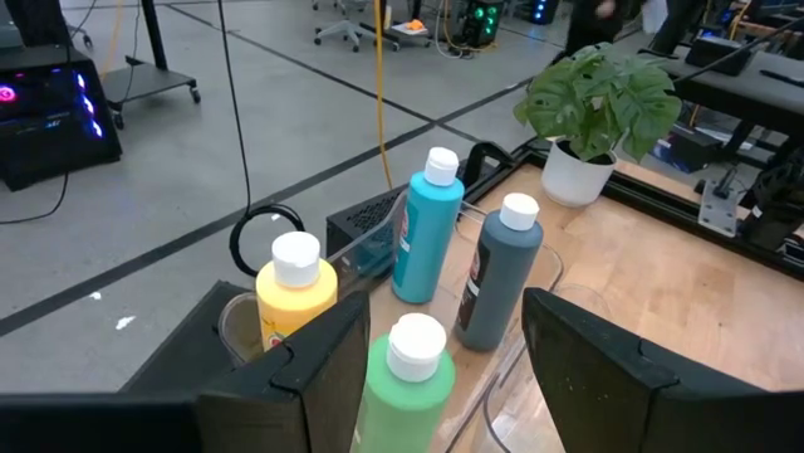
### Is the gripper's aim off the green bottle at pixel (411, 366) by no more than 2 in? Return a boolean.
False

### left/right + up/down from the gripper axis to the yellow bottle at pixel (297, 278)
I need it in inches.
Left: 2.9 in, down: 2.0 in.

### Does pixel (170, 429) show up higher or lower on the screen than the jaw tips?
Lower.

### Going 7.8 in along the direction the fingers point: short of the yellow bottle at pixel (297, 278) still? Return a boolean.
False

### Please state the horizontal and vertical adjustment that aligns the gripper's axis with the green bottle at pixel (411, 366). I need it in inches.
Left: 0.3 in, down: 2.9 in.

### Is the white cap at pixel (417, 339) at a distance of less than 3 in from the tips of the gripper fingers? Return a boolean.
False

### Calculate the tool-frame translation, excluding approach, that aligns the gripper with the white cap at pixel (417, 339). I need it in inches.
Left: 0.2 in, down: 2.4 in.

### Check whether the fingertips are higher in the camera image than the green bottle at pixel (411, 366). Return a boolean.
True.

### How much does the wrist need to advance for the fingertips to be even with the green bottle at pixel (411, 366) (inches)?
2.6 in.

